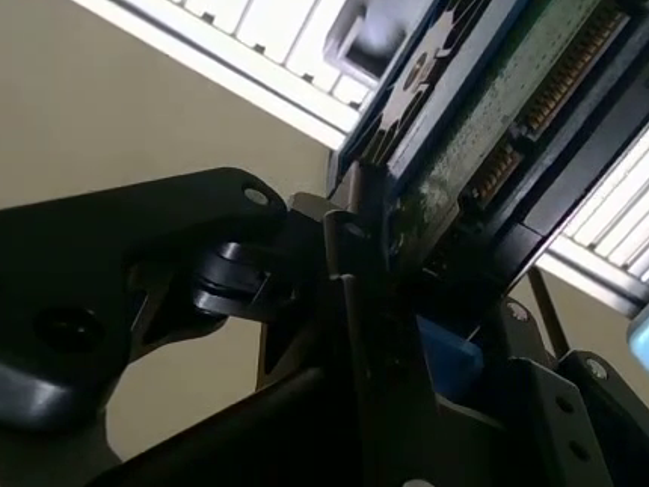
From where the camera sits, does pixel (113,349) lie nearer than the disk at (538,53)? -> yep
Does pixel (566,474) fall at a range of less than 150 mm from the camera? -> yep
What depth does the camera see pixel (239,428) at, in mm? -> approximately 76 mm
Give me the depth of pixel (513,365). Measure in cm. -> approximately 10.3 cm
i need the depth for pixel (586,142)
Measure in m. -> approximately 0.107 m
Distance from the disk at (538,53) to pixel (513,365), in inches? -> approximately 2.4 in
